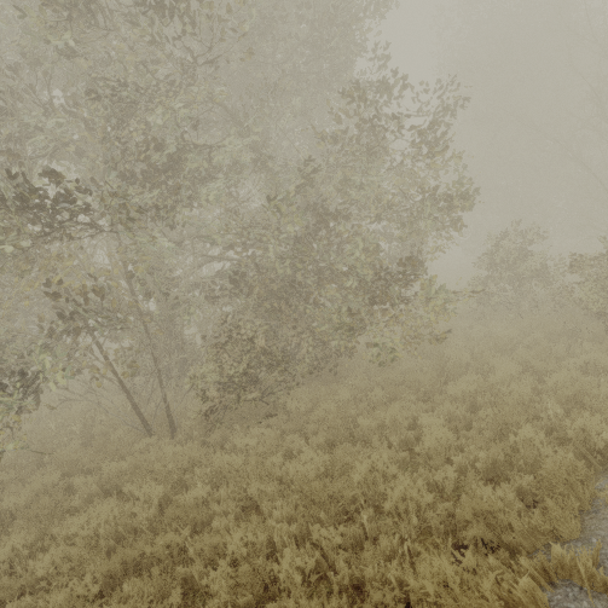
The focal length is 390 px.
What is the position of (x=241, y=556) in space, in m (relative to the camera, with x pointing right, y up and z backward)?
(-0.76, -3.13, -4.80)

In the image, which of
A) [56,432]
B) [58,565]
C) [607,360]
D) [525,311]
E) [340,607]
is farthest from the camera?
[525,311]

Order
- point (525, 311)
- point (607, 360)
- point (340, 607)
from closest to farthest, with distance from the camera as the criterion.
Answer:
point (340, 607)
point (607, 360)
point (525, 311)

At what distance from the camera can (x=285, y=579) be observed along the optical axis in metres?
4.10

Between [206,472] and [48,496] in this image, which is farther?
[48,496]

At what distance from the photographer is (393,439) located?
264 inches

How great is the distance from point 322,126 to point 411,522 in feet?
42.4

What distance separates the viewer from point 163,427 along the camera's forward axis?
9.26m

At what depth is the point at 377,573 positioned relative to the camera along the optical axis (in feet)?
13.3

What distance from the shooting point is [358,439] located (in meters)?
7.42

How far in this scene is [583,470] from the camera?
401 cm

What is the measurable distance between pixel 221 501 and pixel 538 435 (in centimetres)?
503

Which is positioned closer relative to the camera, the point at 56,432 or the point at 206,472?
the point at 206,472

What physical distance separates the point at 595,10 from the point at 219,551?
34.9m

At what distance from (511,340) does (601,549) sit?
23.0 ft

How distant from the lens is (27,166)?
7.63 m

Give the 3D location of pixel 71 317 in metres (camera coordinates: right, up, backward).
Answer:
(-4.26, -0.27, -7.59)

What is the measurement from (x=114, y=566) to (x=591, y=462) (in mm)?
6387

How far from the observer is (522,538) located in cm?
388

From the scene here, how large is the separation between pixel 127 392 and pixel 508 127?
24688 mm

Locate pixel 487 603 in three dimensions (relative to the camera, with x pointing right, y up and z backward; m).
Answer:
(1.48, -2.41, -2.93)

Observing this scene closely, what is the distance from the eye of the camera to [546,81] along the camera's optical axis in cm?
2210

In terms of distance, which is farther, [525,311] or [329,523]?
[525,311]
